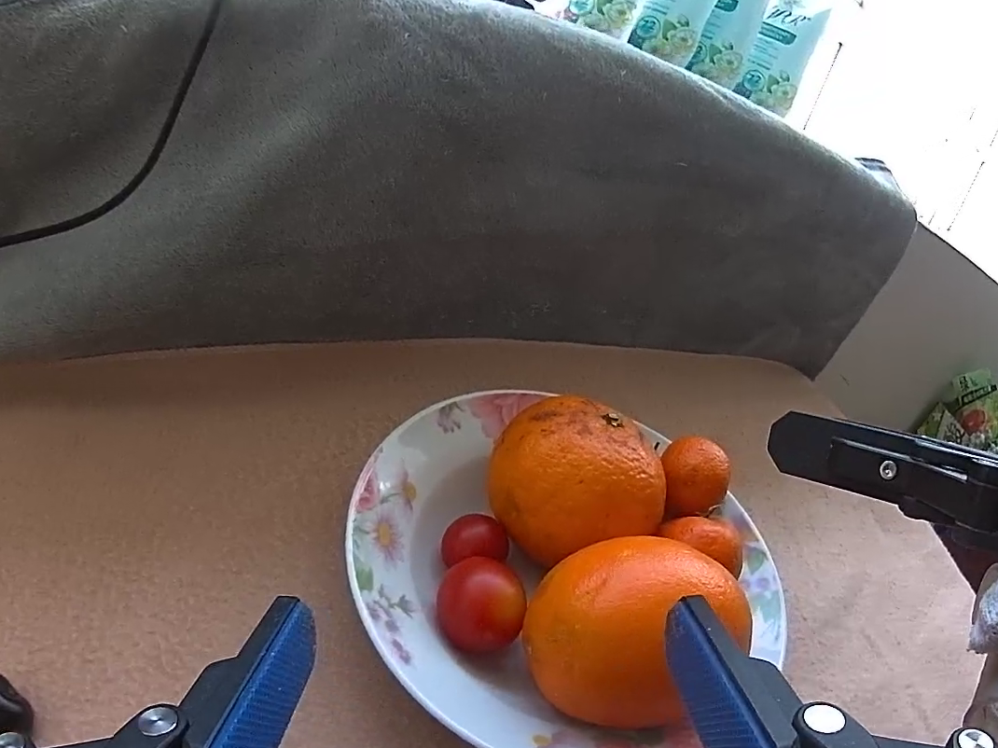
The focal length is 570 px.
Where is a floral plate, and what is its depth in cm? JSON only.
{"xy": [426, 474], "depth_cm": 23.0}
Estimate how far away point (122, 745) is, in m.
0.063
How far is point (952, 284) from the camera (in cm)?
44.4
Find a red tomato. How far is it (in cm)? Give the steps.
Location: (483, 600)
Edges: (481, 556), (481, 653)
Size in pixels = 653 - 556 = 97 px
True size: about 3.4 cm
Distance = focal length * true size / size in pixels = 570 * 3.4 / 97 = 20.0 cm
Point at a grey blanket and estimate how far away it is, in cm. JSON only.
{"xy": [385, 158], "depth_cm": 21.0}
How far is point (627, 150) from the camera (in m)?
0.251
